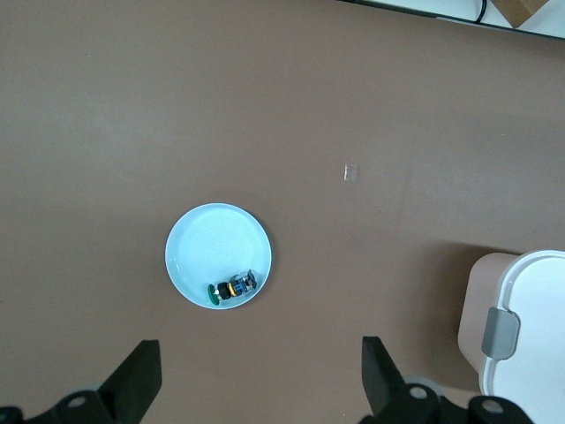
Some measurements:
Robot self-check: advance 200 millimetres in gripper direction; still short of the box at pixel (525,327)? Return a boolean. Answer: true
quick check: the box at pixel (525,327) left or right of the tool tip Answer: right
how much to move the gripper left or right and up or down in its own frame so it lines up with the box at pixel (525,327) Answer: right: 322 millimetres and down: 106 millimetres
